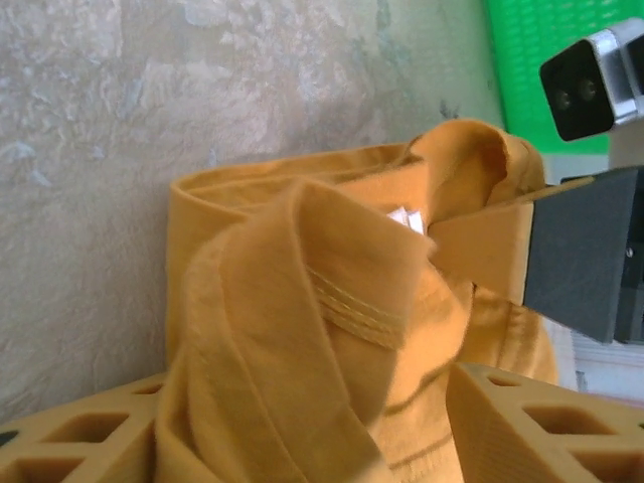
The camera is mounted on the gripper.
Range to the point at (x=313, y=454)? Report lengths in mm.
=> Looks like 67 mm.
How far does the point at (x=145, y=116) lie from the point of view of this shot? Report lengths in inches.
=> Roughly 3.8 in from the viewpoint.
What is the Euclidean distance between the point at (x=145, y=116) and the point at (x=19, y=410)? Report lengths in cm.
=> Just about 6.9 cm.
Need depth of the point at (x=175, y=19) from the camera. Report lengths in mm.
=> Roughly 105 mm from the viewpoint.
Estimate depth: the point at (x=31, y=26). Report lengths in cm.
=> Roughly 8.0 cm.
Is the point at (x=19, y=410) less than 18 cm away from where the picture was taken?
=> Yes
